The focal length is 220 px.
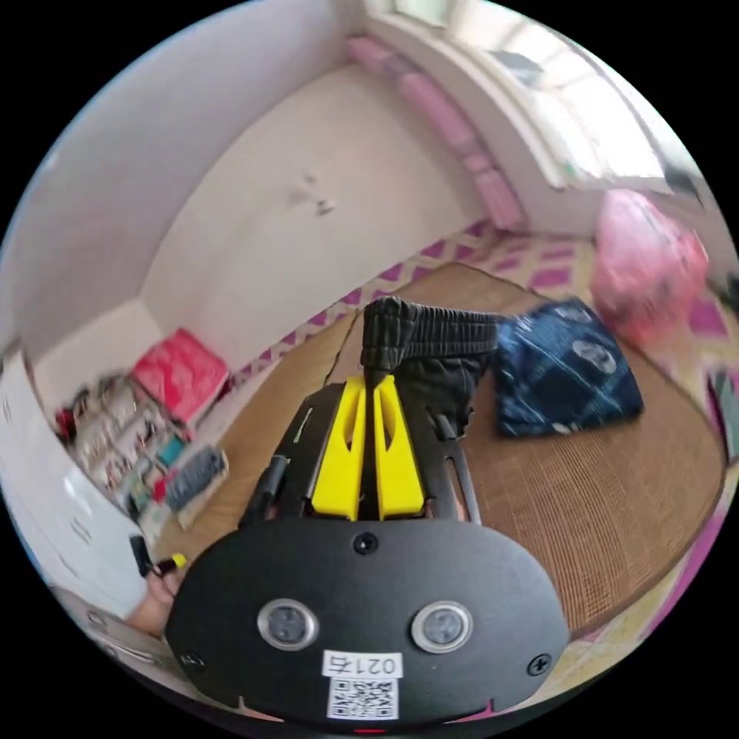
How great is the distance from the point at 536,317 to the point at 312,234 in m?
2.10

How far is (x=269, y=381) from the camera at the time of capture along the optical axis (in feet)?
6.43

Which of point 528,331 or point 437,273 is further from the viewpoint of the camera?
point 437,273

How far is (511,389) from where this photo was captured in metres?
0.40

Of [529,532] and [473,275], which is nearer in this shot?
[529,532]

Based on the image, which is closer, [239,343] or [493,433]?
[493,433]

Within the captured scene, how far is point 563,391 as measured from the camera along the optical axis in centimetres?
32.2

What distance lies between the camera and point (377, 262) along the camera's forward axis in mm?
1944

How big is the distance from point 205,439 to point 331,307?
1.87 meters

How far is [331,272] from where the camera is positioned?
2.04m

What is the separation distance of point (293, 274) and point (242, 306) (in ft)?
2.73

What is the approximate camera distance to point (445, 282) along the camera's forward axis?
4.615ft

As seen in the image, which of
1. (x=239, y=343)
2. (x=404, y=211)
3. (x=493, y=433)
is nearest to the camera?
(x=493, y=433)

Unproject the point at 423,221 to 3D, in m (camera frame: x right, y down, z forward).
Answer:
(0.468, -1.439, 1.704)

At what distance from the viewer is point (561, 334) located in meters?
0.40

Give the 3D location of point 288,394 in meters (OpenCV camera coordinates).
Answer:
(-0.528, 0.108, 1.304)

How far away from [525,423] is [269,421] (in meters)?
1.17

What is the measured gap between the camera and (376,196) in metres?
1.62

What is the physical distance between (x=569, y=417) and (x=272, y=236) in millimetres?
2590

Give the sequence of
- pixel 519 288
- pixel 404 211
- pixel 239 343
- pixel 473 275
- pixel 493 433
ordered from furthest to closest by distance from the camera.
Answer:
pixel 239 343 → pixel 404 211 → pixel 473 275 → pixel 519 288 → pixel 493 433

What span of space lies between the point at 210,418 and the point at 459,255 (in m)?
3.49

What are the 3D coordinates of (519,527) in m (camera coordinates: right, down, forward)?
(0.217, 0.222, 0.235)

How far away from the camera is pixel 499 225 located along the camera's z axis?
1.44m
